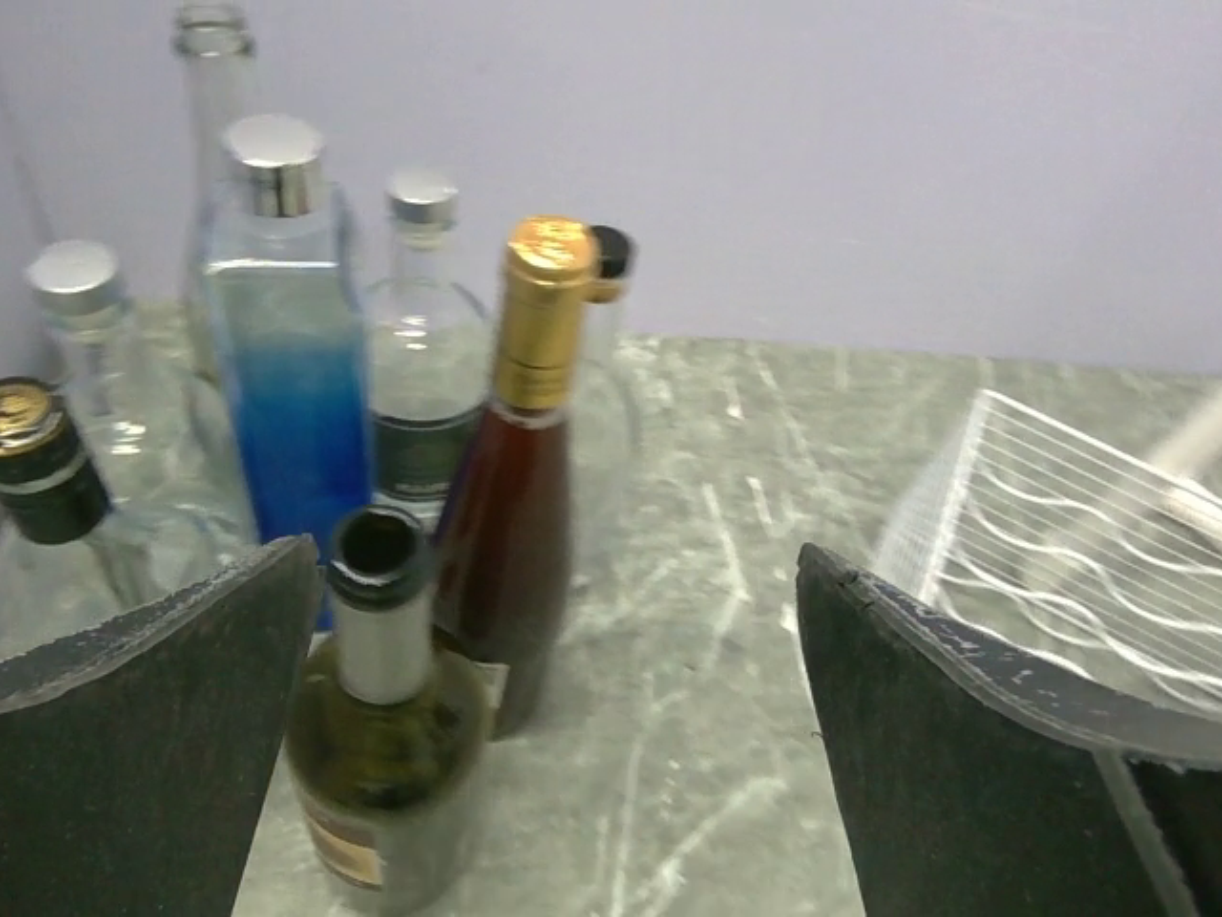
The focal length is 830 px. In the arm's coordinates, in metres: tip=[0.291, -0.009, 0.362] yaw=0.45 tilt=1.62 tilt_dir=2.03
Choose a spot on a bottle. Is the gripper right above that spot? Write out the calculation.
Bottle: pixel (386, 715)
Going straight down, the gripper lands: below the image
Offset right in the image ≈ -0.036 m
Offset up in the image ≈ 0.029 m
Image right, in the arm's axes = (cos(yaw), sin(yaw)) = (cos(0.45), sin(0.45)) = (0.900, 0.435)
Image up, in the arm's axes = (-sin(yaw), cos(yaw)) = (-0.435, 0.900)
Move = offset right × image right + offset up × image up = -0.036 × (0.900, 0.435) + 0.029 × (-0.435, 0.900) = (-0.045, 0.010) m
Goal = tip + move = (0.291, -0.009) + (-0.045, 0.010) = (0.246, 0.001) m
Length of the move = √((-0.045)² + 0.010²) = 0.046 m
Lined up (within 0.02 m)? 0.046 ≥ 0.02, so no
